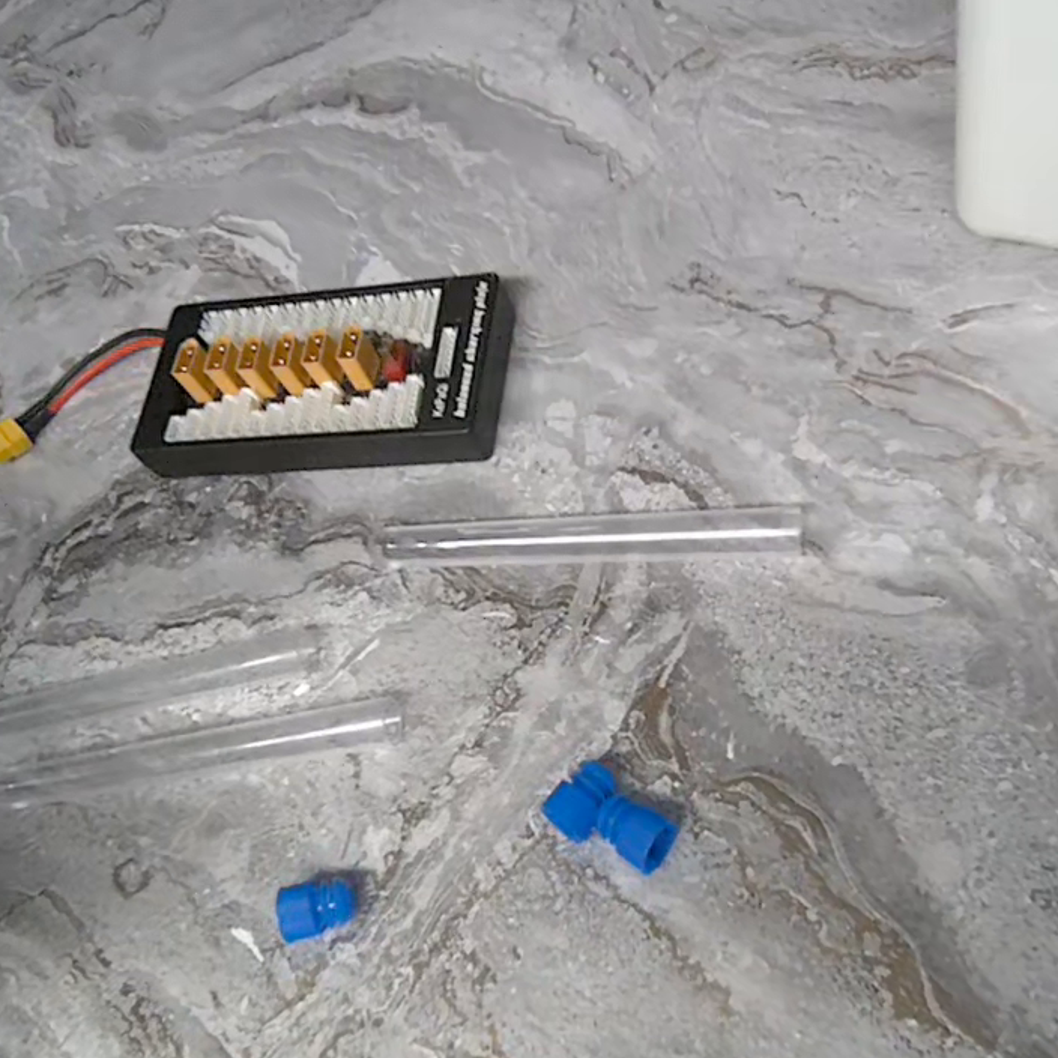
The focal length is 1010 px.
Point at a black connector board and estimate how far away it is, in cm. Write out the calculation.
Pixel: (352, 377)
Edges: (316, 292), (326, 468)
Span in pixels = sqrt((326 - 316)^2 + (468 - 292)^2) = 176 px
Real span: about 7.0 cm
Distance = focal length * real span / span in pixels = 1010 * 7.0 / 176 = 40.2 cm
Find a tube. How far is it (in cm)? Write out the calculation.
Pixel: (732, 528)
Edges: (383, 548), (802, 528)
Span in pixels = sqrt((802 - 383)^2 + (548 - 528)^2) = 419 px
Real span: about 14.4 cm
Distance = focal length * real span / span in pixels = 1010 * 14.4 / 419 = 34.7 cm
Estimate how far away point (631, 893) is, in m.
0.293
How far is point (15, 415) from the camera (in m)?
0.438
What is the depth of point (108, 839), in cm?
34.0
